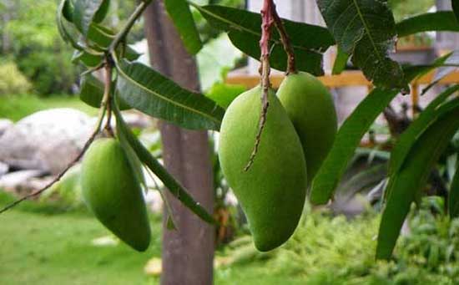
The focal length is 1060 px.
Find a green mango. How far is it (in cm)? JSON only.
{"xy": [267, 170], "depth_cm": 67.4}
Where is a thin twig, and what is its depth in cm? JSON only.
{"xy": [108, 97], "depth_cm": 86.5}
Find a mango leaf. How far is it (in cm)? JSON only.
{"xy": [252, 33], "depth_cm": 88.8}
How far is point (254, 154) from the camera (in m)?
0.663
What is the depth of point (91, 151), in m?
0.840
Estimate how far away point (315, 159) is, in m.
0.740
